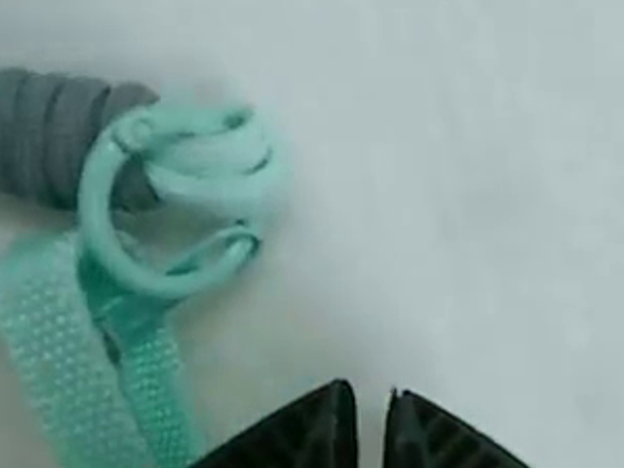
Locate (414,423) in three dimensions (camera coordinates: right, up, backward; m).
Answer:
(0.014, -0.025, -0.123)

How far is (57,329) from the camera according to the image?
133 mm

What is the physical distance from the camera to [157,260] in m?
0.15

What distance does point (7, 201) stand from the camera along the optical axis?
155mm

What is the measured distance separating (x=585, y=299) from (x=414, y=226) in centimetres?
3.1

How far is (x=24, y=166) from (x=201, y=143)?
26 mm

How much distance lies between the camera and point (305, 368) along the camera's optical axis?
161 mm

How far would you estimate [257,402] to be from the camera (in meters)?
0.16

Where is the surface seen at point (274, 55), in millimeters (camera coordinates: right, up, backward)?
(-6, 29, -158)

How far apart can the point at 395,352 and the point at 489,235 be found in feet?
0.08

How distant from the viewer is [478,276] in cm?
15.6

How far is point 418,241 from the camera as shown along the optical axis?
15.7 cm

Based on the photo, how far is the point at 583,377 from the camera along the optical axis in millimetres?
154

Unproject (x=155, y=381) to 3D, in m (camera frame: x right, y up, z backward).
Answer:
(-0.024, -0.022, -0.145)

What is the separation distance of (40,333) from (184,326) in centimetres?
3.1

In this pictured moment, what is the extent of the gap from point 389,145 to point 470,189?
15 millimetres

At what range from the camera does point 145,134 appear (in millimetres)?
137
